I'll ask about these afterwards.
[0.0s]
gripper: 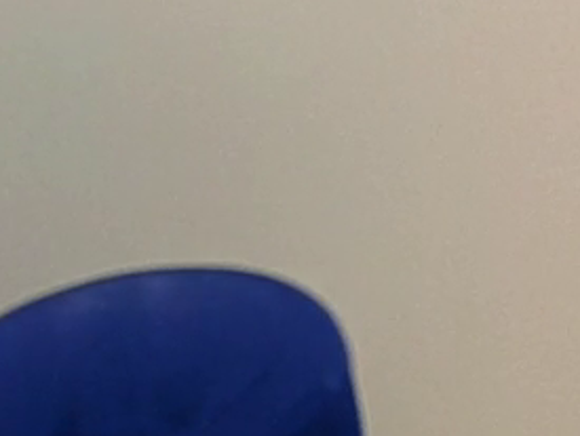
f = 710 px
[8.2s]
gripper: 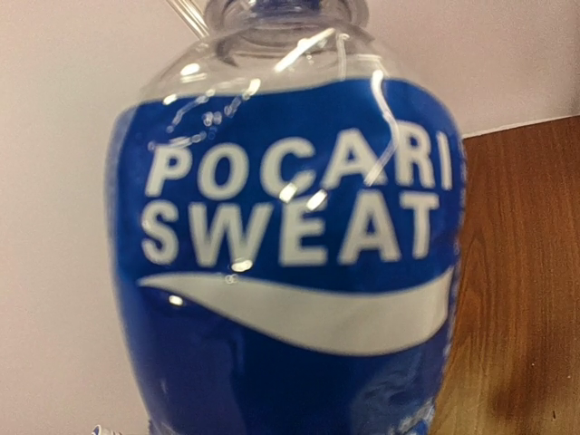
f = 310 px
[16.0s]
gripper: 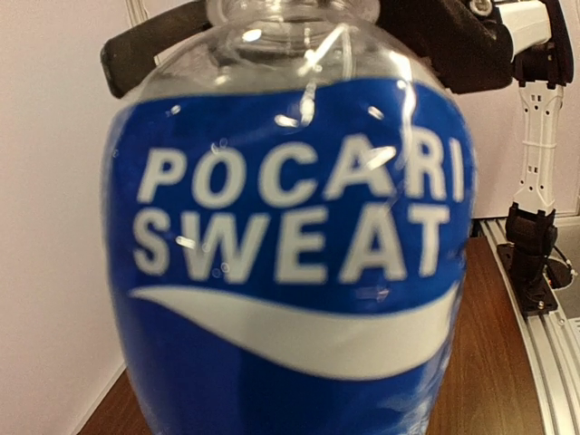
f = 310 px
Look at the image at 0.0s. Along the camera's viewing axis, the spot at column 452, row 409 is 391 millimetres out.
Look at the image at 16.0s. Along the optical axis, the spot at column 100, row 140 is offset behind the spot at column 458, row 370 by 184 millimetres.
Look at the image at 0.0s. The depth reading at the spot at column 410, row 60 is 377 millimetres.
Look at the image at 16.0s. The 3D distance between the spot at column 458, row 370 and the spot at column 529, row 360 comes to 111 millimetres.
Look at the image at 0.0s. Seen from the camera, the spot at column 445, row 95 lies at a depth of 383 millimetres.
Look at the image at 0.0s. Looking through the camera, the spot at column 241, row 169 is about 355 millimetres away.
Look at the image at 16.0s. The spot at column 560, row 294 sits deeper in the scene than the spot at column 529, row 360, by 67 millimetres.
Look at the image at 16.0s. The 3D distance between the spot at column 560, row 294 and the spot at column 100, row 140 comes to 934 millimetres.
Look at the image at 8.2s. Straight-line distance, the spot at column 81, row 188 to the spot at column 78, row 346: 264 millimetres.
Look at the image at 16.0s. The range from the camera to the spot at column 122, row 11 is 547 millimetres.
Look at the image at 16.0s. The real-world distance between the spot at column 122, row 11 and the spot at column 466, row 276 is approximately 989 millimetres.
